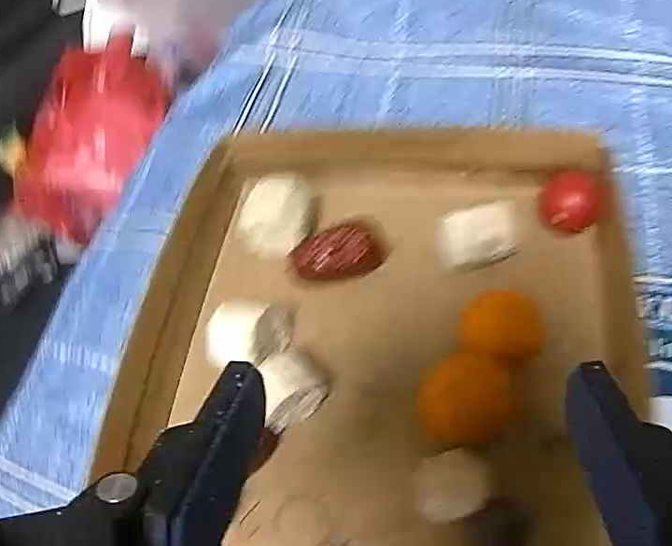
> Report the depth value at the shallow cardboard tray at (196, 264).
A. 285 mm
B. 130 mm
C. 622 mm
A
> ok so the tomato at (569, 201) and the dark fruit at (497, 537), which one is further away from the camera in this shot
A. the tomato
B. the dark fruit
A
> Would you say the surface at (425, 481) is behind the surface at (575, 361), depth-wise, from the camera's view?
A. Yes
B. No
B
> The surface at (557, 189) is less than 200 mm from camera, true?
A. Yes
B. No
B
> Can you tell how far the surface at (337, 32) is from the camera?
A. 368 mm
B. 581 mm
A
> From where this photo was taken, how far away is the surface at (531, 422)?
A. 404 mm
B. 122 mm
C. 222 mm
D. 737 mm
C
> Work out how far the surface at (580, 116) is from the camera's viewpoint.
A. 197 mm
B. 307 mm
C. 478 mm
B
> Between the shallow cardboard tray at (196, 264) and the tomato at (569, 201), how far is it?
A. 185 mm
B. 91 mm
A
